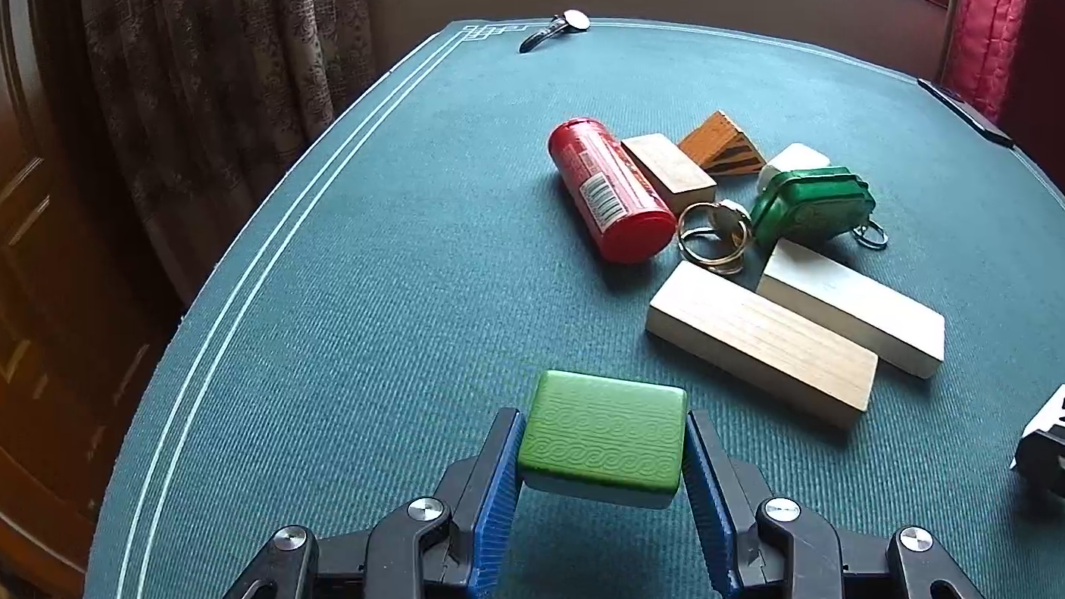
Question: For this image, determine the depth of the green patterned box. No need to be exact.
Answer: ~10 cm

Question: The green patterned box width? No need to be exact.
Answer: ~4 cm

Question: Quick one: depth of the white block at column 811, row 285? No need to be exact.
Answer: ~18 cm

Question: How wide is the red cylinder where the fingers would close on it? No need to be exact.
Answer: ~3 cm

